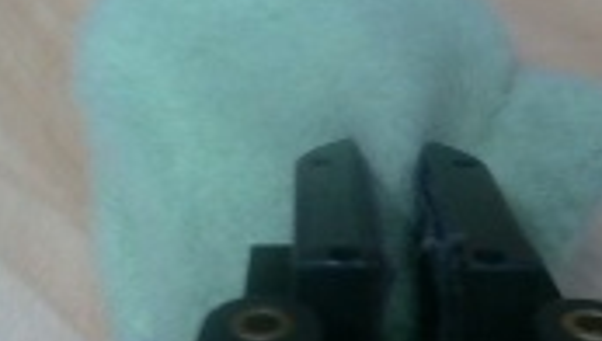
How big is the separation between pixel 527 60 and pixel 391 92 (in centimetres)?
5.6

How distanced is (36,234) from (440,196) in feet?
0.257

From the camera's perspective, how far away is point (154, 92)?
10.0 centimetres

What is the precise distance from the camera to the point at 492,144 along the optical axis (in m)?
0.094

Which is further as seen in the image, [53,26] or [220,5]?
[53,26]

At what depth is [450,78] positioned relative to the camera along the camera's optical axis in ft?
0.316

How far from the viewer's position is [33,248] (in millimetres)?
128

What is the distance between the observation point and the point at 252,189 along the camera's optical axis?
0.093 meters

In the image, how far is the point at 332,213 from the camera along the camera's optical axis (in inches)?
2.96

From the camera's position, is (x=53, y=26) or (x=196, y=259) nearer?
(x=196, y=259)

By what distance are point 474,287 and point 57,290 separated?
8.1 centimetres

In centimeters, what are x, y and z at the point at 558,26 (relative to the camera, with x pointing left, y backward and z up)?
(-4.8, -14.2, 2.7)

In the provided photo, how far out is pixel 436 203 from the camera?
0.078 m

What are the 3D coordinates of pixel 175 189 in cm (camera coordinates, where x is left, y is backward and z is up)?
(1.6, -9.5, -0.2)

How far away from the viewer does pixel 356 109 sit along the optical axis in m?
0.093

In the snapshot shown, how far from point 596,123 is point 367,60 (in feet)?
0.101

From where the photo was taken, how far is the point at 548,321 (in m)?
0.063

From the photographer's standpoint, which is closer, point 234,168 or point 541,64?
point 234,168

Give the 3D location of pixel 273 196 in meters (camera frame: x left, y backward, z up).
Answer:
(0.003, -0.092, -0.003)

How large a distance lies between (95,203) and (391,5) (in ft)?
0.196
